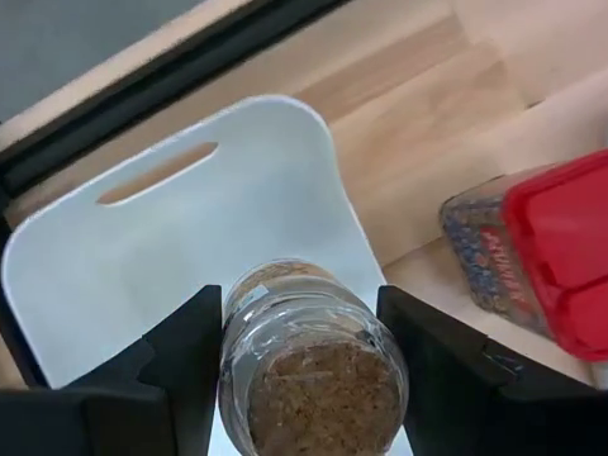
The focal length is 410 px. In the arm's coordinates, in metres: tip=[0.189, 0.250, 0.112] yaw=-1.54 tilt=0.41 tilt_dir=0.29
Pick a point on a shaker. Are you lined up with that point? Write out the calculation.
Shaker: at (309, 367)
Where the gripper would land: (303, 303)
Error right in the picture ≈ 0.002 m
Error up in the picture ≈ -0.007 m
Picture right, in the arm's axes = (cos(yaw), sin(yaw)) = (cos(-1.54), sin(-1.54)) = (0.031, -1.000)
Picture up, in the arm's axes = (-sin(yaw), cos(yaw)) = (1.000, 0.031)
Move = error right * picture right + error up * picture up = 0.002 * (0.031, -1.000) + (-0.007) * (1.000, 0.031) = (-0.007, -0.002) m
Goal = tip + move = (0.189, 0.250) + (-0.007, -0.002) = (0.182, 0.248) m
Distance to move = sqrt((-0.007)^2 + (-0.002)^2) = 0.007 m
Lined up (within 0.02 m)? 0.007 < 0.02, so yes
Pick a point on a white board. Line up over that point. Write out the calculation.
White board: at (161, 228)
Where the gripper would land: (303, 303)
Error right in the picture ≈ -0.083 m
Error up in the picture ≈ 0.027 m
Picture right, in the arm's axes = (cos(yaw), sin(yaw)) = (cos(-1.54), sin(-1.54)) = (0.031, -1.000)
Picture up, in the arm's axes = (-sin(yaw), cos(yaw)) = (1.000, 0.031)
Move = error right * picture right + error up * picture up = -0.083 * (0.031, -1.000) + 0.027 * (1.000, 0.031) = (0.024, 0.084) m
Goal = tip + move = (0.189, 0.250) + (0.024, 0.084) = (0.213, 0.334) m
Distance to move = sqrt(0.024^2 + 0.084^2) = 0.087 m
Lined up before the move (within 0.02 m)? 0.087 >= 0.02, so no
